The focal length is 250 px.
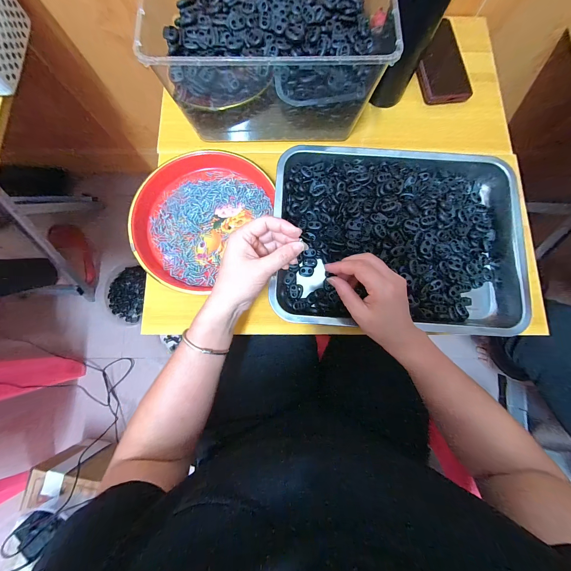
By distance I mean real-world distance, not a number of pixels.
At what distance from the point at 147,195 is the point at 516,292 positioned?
56.2 cm

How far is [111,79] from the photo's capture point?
0.649 m

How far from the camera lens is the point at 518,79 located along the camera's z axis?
64.2 centimetres

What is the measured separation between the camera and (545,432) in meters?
0.752

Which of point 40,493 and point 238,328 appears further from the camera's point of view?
point 40,493

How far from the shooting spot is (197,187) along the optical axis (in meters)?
0.398

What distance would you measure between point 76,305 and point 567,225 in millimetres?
1538

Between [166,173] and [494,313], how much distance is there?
547 mm

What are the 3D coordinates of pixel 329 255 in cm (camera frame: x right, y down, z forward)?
(6.5, -4.4, 36.5)

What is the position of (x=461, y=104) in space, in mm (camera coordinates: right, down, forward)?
(327, -337, 458)

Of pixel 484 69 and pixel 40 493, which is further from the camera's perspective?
pixel 40 493

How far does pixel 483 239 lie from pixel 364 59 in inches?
11.74

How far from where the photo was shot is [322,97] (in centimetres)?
34.1

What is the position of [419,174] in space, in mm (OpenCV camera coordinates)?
(212, -176, 391)

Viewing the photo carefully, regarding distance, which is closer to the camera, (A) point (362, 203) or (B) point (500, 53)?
(A) point (362, 203)

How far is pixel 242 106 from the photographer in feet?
1.167

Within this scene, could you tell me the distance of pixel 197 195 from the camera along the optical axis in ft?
1.287

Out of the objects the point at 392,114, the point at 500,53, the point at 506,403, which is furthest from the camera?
the point at 506,403

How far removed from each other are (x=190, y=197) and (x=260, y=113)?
16.4 centimetres

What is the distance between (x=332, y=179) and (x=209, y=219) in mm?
202

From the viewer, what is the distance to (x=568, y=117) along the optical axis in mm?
667

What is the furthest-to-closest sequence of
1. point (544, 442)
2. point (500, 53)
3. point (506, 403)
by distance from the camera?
point (506, 403) > point (544, 442) > point (500, 53)

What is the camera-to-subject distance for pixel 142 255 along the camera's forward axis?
0.357 metres
